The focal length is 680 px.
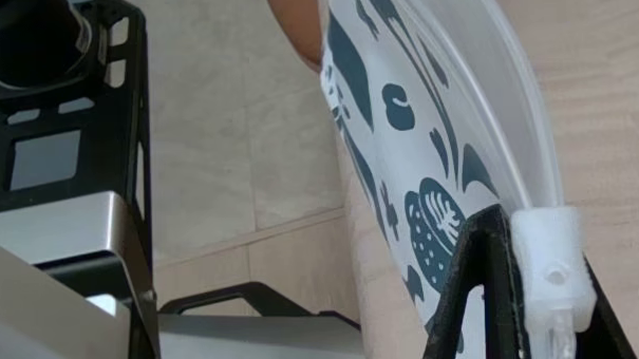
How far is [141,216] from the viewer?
58.1cm

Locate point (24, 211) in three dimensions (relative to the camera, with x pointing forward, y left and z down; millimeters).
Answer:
(574, 220, 27)

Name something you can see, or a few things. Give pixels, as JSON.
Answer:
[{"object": "white slider", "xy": [552, 265]}]

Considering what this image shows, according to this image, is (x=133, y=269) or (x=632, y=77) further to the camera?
(x=133, y=269)

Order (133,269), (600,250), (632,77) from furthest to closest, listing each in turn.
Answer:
(133,269) → (632,77) → (600,250)

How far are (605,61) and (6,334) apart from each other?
344 millimetres

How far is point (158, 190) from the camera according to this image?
146.1 cm

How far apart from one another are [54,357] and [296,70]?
1.149 meters

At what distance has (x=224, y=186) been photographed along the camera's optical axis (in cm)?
140.6

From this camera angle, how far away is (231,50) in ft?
5.344

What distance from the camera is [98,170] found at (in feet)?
1.928

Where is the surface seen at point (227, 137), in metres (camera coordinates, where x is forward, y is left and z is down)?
(1.479, 0.177, -0.083)

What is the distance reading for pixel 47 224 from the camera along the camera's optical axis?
0.559 m

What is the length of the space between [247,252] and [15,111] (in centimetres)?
68.2

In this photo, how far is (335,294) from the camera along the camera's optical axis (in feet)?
3.861

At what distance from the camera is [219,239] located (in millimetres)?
1335

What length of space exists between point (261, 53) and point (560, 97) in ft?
4.387

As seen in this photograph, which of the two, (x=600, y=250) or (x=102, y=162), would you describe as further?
(x=102, y=162)
